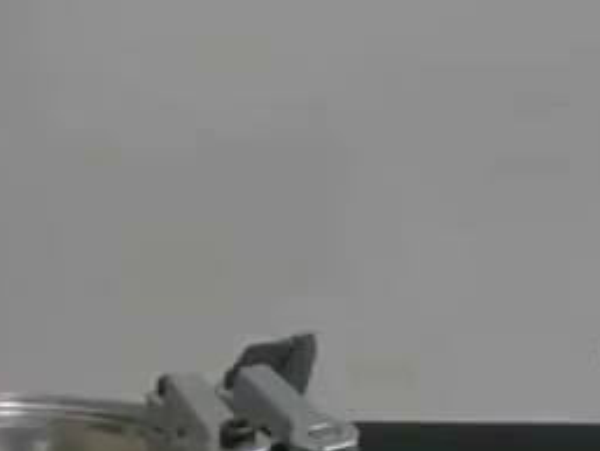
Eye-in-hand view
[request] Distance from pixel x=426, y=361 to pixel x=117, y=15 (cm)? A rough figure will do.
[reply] 46
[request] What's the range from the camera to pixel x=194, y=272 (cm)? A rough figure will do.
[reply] 75
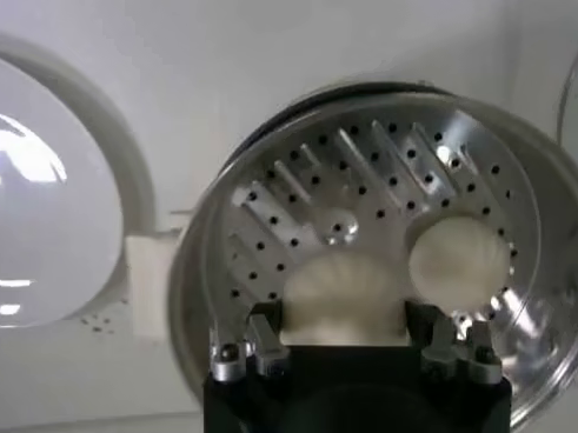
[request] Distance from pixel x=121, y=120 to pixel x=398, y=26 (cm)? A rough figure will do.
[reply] 30
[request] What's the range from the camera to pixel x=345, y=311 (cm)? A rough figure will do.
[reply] 23
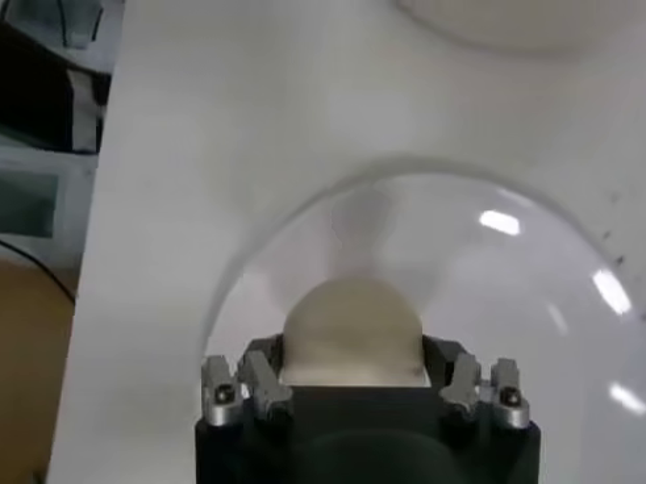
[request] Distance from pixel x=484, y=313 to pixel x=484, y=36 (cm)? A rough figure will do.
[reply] 22
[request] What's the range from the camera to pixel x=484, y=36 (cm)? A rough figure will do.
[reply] 35
